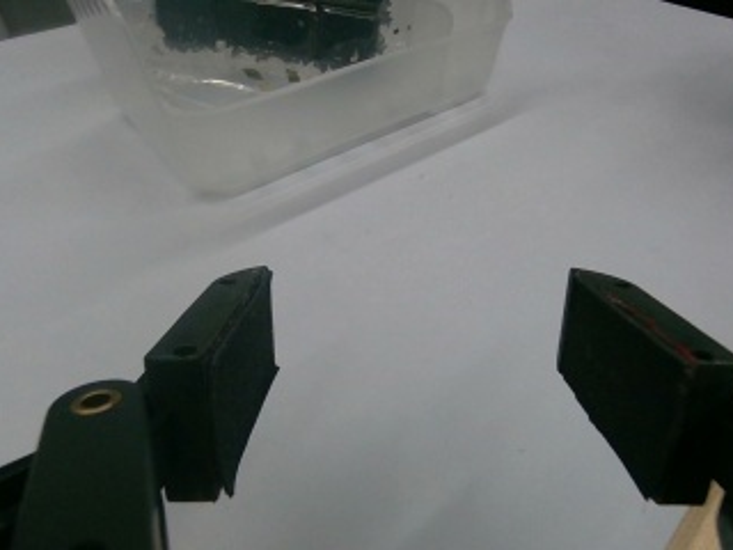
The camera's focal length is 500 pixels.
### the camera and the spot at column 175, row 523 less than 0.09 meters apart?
No.

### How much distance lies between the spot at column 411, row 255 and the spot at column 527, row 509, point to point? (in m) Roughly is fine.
Around 0.12 meters.

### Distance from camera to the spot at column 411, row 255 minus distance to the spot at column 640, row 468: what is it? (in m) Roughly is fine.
Around 0.15 meters.

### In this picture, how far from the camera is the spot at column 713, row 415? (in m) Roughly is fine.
Around 0.07 meters.

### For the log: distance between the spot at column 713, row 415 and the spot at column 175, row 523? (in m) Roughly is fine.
Around 0.14 meters.

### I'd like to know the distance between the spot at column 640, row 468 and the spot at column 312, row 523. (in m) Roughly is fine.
Around 0.10 meters.

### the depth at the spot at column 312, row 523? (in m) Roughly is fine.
Around 0.15 meters.

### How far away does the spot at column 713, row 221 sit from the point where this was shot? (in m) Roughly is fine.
Around 0.25 meters.

